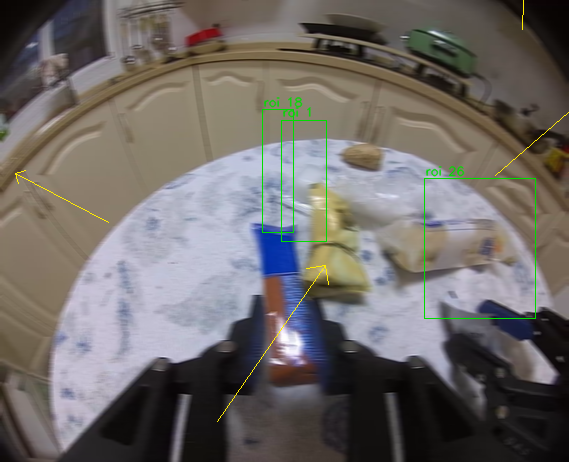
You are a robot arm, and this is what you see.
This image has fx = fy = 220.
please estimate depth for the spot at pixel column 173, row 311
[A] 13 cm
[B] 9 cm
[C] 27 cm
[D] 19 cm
[A] 13 cm
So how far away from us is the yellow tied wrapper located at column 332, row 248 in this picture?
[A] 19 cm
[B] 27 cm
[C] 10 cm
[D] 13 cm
[D] 13 cm
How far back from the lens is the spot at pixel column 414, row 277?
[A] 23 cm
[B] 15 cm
[B] 15 cm
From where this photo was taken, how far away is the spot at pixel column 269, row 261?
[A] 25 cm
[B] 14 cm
[B] 14 cm
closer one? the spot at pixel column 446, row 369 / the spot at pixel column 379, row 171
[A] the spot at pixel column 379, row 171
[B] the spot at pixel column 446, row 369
[B] the spot at pixel column 446, row 369
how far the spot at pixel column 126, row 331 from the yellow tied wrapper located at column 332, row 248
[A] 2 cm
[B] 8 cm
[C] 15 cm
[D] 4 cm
[C] 15 cm
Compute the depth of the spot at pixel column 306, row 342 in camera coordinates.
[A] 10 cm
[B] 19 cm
[A] 10 cm
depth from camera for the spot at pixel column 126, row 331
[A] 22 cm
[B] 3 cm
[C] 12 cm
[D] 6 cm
[C] 12 cm
